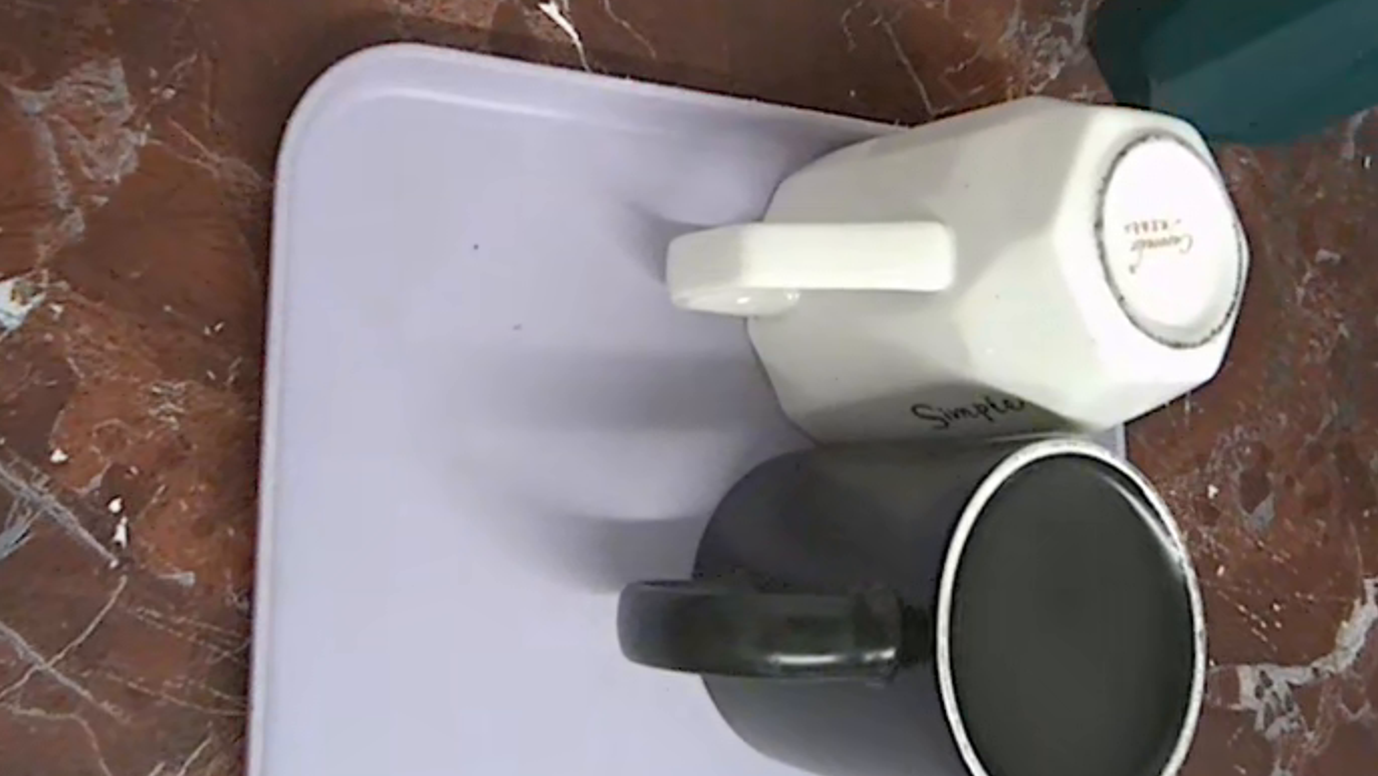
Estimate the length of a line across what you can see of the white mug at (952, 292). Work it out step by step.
Actual span ≈ 12.3 cm
Edge pixels: (753, 345), (1235, 218)
Span in pixels = √((1235 - 753)² + (345 - 218)²) = 498 px
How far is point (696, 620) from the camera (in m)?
0.28
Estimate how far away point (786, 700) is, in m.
0.33
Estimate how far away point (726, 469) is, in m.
0.37
